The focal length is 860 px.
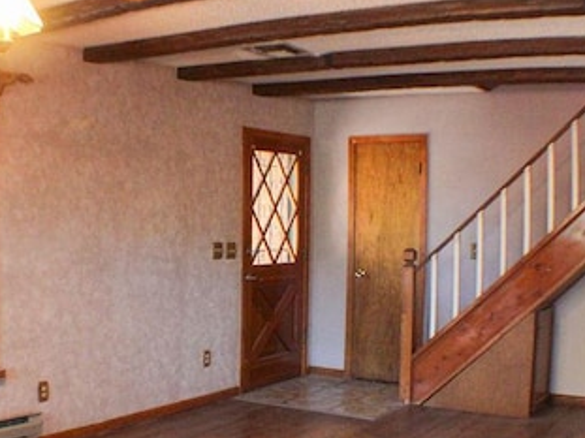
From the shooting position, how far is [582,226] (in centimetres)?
633

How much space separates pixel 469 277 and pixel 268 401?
1.94 m

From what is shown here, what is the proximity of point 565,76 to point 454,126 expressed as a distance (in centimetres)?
126

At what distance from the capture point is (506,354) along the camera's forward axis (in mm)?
6531

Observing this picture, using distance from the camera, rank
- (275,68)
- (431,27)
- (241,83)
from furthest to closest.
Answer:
(241,83)
(275,68)
(431,27)

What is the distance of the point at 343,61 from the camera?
5.62 meters

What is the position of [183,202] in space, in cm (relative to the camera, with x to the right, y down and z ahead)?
(-82, -13, 638)

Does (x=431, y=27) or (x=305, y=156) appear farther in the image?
(x=305, y=156)

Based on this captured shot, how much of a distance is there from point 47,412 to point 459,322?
317 cm

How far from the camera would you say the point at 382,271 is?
25.1 ft

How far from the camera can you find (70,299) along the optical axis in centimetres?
540

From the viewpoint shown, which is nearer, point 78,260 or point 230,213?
point 78,260

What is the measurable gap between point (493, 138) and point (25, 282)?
13.2ft

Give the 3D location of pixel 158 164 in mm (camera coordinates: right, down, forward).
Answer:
(-962, -392, 6137)

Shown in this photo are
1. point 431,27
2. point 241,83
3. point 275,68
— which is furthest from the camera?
point 241,83

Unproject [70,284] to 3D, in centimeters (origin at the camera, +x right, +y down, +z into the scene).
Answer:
(-143, 42, 540)

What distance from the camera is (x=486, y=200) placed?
23.3 ft

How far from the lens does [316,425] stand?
6024 mm

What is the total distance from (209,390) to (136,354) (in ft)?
3.13

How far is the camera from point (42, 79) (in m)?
5.20

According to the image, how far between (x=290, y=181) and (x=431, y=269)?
4.79ft

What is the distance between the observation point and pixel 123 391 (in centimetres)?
581
